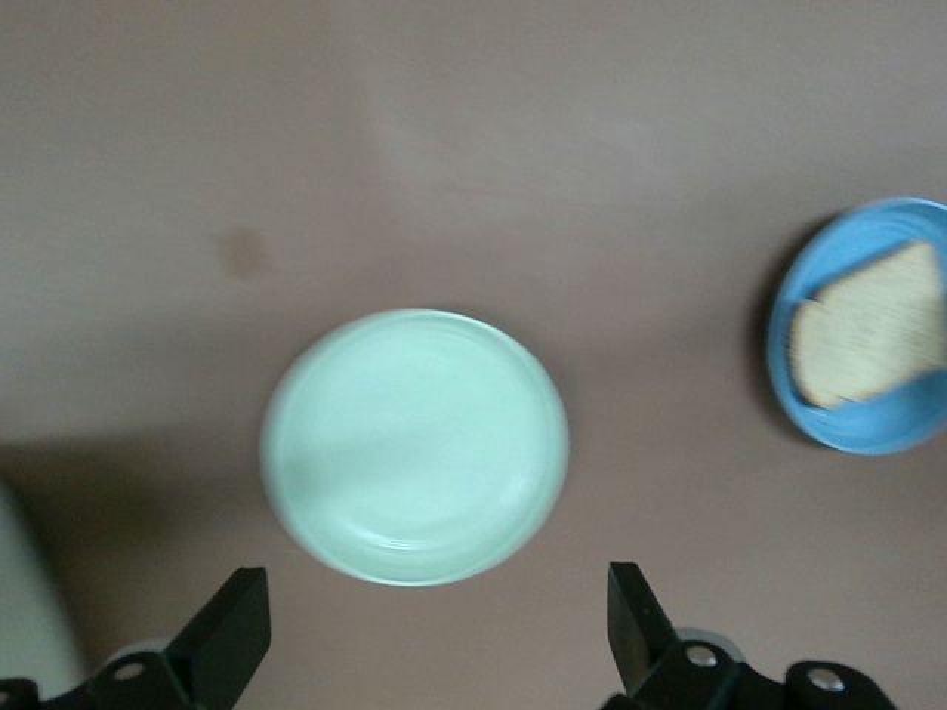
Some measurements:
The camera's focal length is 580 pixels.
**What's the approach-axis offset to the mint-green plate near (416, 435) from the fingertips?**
roughly 24.3 cm

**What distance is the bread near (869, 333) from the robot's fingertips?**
roughly 42.7 cm

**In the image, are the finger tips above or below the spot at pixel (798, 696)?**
above

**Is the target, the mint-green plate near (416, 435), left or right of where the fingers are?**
left

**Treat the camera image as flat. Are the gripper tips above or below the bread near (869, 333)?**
below

